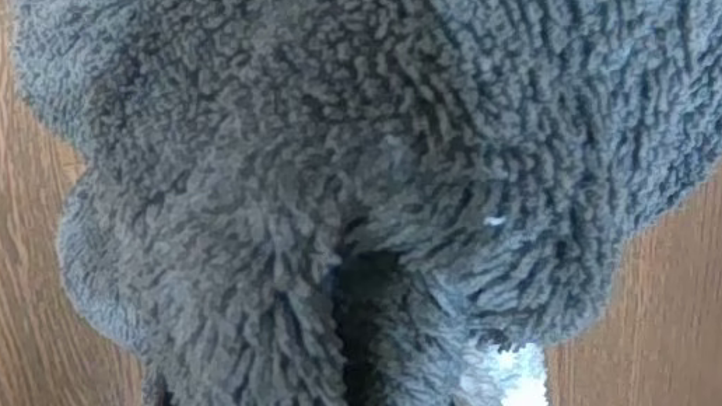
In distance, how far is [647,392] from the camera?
0.552 meters

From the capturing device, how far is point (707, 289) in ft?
1.757

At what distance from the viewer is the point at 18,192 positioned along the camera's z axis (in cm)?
44.7

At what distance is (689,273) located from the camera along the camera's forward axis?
1.738ft
